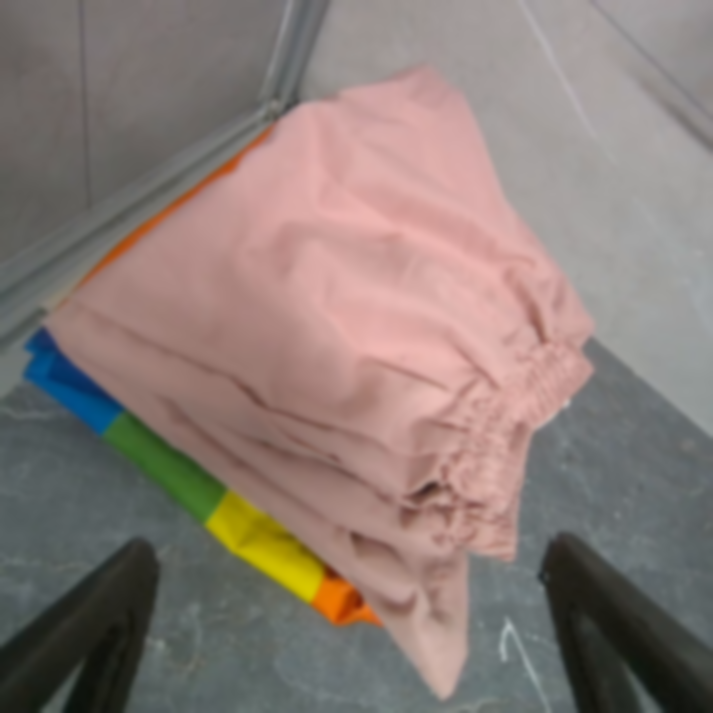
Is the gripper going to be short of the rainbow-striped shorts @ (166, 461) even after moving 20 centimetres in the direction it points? no
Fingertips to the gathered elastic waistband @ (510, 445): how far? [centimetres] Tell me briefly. 16.6 centimetres, roughly.
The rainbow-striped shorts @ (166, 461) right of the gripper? no
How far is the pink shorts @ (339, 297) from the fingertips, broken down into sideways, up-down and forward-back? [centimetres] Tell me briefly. Go 0.5 centimetres to the left, 0.7 centimetres up and 15.3 centimetres forward.
